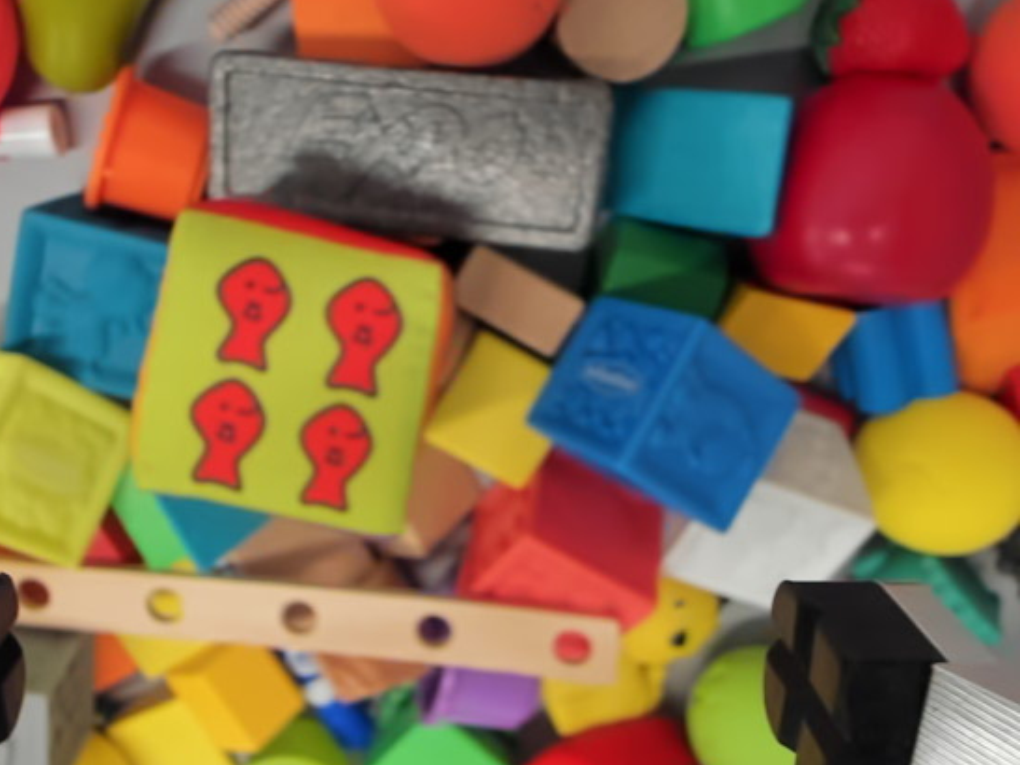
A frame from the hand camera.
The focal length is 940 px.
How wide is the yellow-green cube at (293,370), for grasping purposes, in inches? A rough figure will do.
3 inches
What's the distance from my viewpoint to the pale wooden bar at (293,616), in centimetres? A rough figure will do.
36 centimetres
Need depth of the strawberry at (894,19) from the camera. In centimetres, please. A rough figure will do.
31 centimetres
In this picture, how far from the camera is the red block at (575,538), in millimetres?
333 millimetres
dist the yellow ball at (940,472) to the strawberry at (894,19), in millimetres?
156 millimetres
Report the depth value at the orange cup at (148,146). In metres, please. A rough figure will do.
0.31 metres
